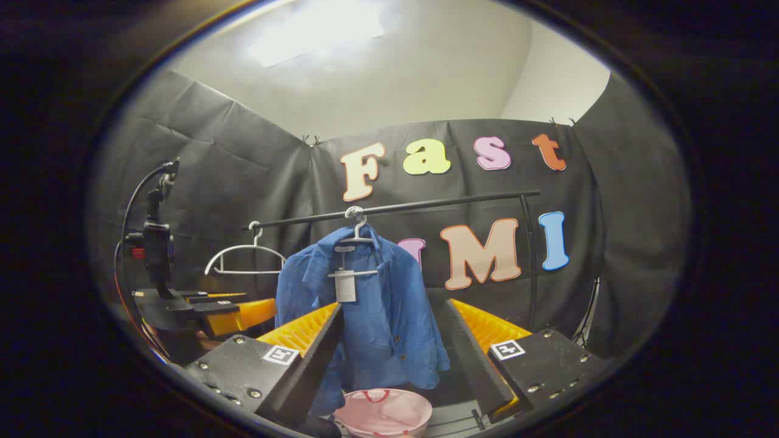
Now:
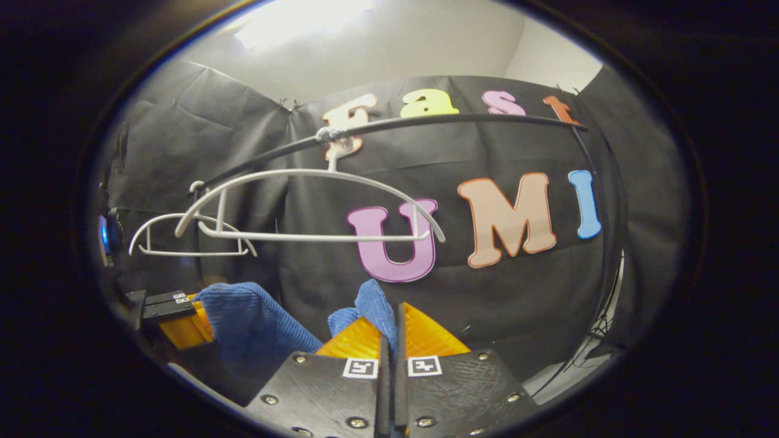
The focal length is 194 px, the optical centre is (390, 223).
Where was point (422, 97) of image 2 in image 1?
[422, 148]
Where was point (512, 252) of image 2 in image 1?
[481, 279]
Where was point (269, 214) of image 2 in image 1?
[298, 241]
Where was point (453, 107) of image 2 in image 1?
[446, 159]
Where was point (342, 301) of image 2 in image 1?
hidden
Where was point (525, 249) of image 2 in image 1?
[492, 278]
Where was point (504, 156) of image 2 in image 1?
[482, 205]
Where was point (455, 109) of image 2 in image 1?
[447, 162]
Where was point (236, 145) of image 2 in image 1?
[272, 183]
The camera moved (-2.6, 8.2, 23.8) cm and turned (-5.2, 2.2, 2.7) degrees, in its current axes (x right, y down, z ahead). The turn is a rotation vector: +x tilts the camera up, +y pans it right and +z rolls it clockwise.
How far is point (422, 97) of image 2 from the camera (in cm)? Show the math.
In image 1: (422, 148)
Lens distortion: too large to triangulate
Depth by eye ≈ 69.3 cm
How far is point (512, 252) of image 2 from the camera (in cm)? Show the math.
In image 1: (481, 279)
Lens distortion: too large to triangulate
Depth by eye ≈ 52.9 cm
